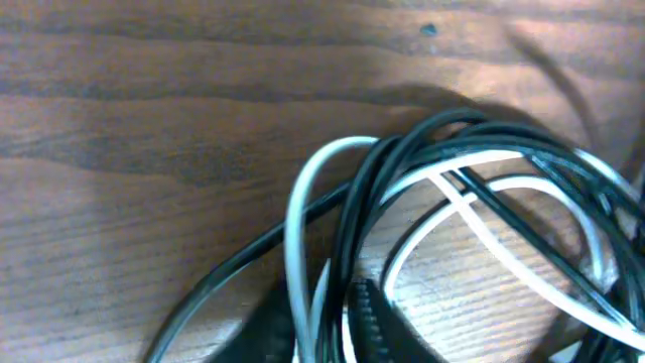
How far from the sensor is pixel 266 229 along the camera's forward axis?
9.3 cm

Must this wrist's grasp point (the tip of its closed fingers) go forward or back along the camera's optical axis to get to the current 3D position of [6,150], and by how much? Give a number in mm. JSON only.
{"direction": "back", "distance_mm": 18}

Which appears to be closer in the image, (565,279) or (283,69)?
(283,69)

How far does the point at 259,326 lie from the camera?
67 mm

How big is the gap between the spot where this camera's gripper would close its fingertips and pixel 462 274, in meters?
0.049

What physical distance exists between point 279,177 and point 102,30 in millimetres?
55

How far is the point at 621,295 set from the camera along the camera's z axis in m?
0.113

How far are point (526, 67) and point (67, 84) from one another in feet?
0.419

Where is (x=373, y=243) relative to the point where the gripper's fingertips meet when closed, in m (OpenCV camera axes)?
(0.016, -0.015, 0.004)

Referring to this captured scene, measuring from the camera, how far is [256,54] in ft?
0.279

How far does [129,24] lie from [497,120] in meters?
0.104

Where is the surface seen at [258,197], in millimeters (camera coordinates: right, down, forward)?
(-18, 4, 91)

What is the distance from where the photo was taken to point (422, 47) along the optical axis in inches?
3.68

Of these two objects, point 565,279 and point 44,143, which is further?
point 565,279

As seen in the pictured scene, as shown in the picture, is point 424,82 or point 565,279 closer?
point 424,82

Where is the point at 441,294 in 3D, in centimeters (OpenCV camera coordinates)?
(3.9, 3.8, 10.8)

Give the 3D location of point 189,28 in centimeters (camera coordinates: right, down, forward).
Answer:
(-3.3, -3.8, 8.1)

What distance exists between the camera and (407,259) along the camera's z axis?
0.103 metres

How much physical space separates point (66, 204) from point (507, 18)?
5.23 inches

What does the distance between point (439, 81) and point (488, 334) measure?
0.089 metres

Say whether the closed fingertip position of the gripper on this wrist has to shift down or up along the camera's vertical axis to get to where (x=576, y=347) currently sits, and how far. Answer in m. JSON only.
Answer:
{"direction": "down", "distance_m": 0.030}

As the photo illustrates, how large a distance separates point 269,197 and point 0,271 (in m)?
0.069

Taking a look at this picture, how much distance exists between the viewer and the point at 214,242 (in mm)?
90

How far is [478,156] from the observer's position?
0.097 metres

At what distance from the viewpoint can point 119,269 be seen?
0.087 meters
